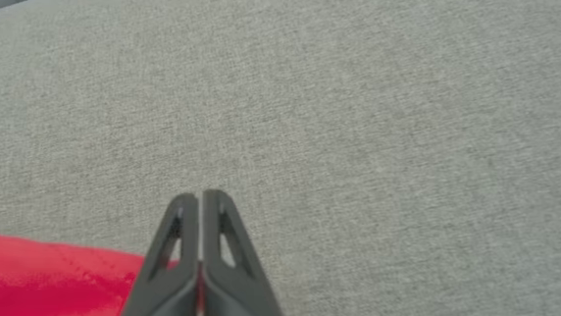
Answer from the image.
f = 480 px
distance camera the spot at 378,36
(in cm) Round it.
24 cm
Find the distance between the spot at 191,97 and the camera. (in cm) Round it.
23 cm
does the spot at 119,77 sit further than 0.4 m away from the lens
nope
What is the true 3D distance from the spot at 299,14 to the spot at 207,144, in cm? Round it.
9 cm
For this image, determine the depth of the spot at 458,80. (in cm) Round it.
22 cm
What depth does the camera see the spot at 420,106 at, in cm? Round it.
22 cm
